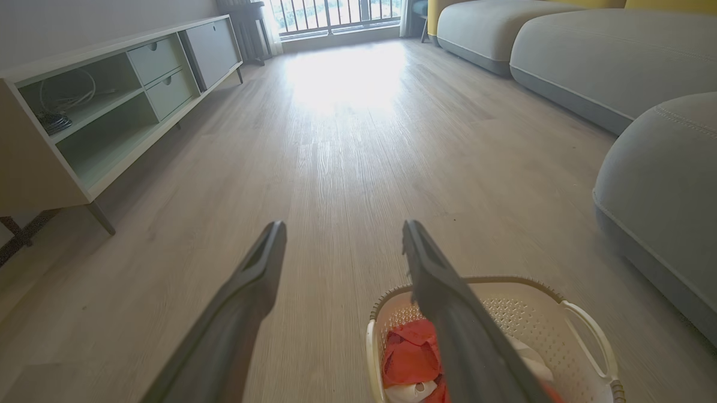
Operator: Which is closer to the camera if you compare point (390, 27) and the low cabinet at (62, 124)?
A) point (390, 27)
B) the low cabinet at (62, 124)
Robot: B
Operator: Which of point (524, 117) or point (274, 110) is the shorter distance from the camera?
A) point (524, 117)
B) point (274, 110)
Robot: A
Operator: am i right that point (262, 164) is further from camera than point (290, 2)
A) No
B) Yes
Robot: A
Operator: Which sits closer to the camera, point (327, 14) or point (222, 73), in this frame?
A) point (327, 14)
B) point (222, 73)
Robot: B
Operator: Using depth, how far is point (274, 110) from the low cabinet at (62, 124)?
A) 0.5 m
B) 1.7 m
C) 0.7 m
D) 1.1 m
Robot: D
